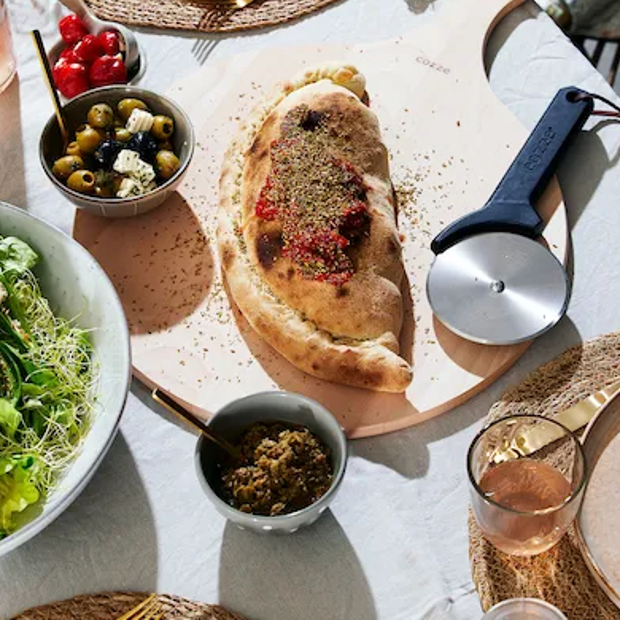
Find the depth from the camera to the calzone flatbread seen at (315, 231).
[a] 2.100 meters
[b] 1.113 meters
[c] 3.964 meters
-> [b] 1.113 meters
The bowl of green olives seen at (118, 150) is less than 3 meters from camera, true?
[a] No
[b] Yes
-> [b] Yes
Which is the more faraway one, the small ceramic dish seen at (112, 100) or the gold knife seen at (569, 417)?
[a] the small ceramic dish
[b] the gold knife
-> [a] the small ceramic dish
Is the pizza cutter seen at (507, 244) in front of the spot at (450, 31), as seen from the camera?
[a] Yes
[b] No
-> [a] Yes
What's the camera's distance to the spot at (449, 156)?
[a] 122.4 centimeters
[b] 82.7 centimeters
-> [a] 122.4 centimeters
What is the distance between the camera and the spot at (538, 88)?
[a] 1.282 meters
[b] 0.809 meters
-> [a] 1.282 meters
